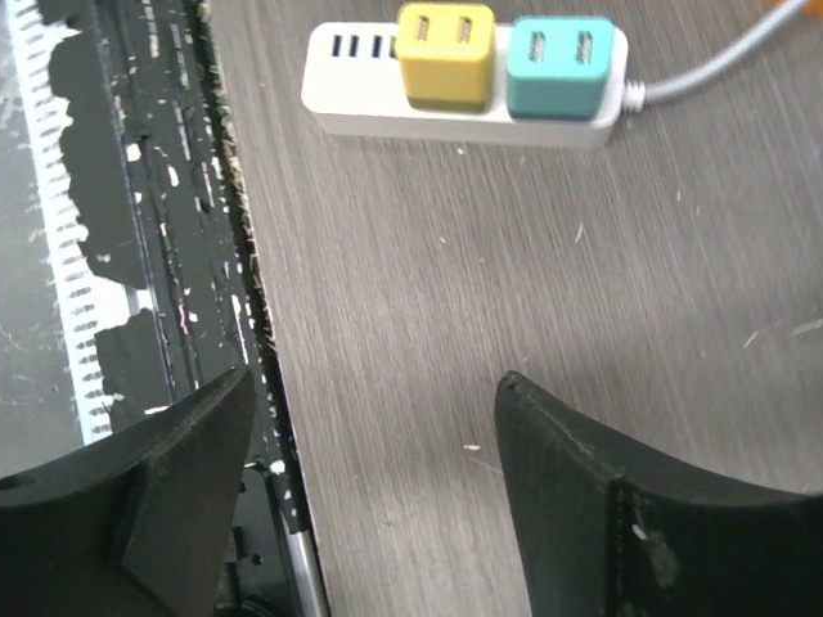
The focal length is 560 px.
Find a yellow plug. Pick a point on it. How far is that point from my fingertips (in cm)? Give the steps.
Where the fingertips would meet: pixel (370, 382), depth ≈ 14.9 cm
Yellow plug: pixel (443, 48), depth ≈ 22.9 cm
Ahead = object depth − fingertip depth = 22.9 − 14.9 = 8.0 cm
Right of the fingertips ≈ 2.8 cm
Down from the fingertips ≈ -12.8 cm
Distance = √(ahead² + right² + down²) = √(8.0² + 2.8² + (-12.8)²) = 15.4 cm
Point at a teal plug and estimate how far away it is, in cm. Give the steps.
Pixel: (560, 45)
Opposite edges: (507, 68), (610, 68)
Size in the image = 610 − 507 = 103 px
True size ≈ 3.9 cm
Distance from the camera = focal length × true size ÷ size in the image = 560 × 3.9 ÷ 103 = 21.2 cm
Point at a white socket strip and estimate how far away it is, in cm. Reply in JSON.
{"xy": [352, 84], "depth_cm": 28.6}
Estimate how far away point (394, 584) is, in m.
0.297
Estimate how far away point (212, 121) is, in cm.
34.0
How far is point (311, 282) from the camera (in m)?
0.317
